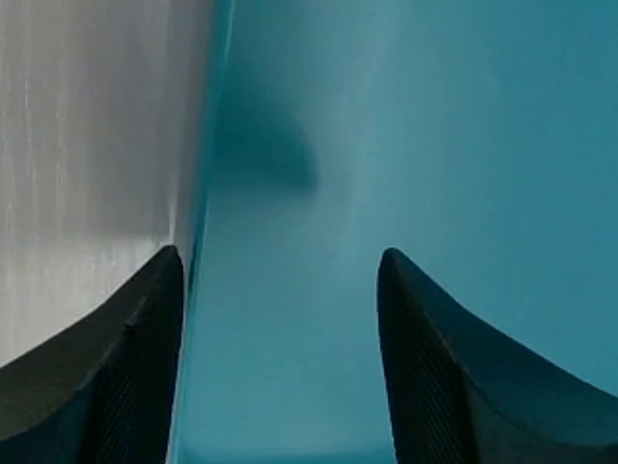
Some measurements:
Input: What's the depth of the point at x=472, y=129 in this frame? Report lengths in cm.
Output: Around 16.8 centimeters.
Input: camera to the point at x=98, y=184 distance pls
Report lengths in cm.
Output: The point at x=98, y=184 sits about 14.9 centimeters away.
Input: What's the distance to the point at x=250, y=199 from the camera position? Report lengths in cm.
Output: 16.0 centimeters.
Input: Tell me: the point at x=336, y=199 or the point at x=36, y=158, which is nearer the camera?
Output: I'd say the point at x=36, y=158.
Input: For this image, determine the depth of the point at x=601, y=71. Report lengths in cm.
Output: Around 17.1 centimeters.
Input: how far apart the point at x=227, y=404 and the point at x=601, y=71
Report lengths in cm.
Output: Close to 11.6 centimeters.
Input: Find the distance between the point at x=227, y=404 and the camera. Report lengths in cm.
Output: Roughly 18.5 centimeters.
